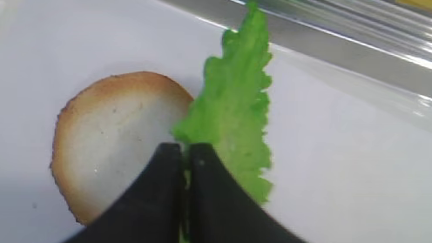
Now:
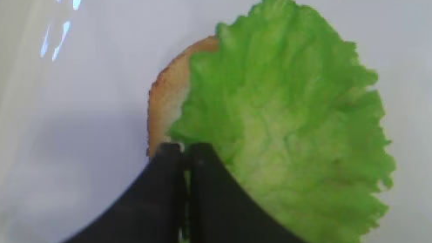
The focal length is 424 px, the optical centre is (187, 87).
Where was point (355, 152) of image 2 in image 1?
hidden
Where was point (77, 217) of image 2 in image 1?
out of view
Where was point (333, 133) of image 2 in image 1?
hidden
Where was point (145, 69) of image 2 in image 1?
[55, 99]
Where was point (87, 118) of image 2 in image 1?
out of view
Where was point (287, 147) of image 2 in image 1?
hidden
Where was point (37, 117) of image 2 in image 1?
out of view
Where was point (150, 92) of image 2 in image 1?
[59, 116]
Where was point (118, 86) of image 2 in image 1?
[31, 112]
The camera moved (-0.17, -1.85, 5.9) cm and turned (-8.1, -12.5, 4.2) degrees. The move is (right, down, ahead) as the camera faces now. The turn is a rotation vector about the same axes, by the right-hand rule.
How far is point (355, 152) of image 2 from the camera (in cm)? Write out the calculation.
In image 1: hidden, so can't triangulate
Estimated depth ≈ 15.7 cm
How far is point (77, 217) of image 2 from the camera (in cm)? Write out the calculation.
In image 1: out of view, so can't triangulate
Estimated depth ≈ 23.5 cm
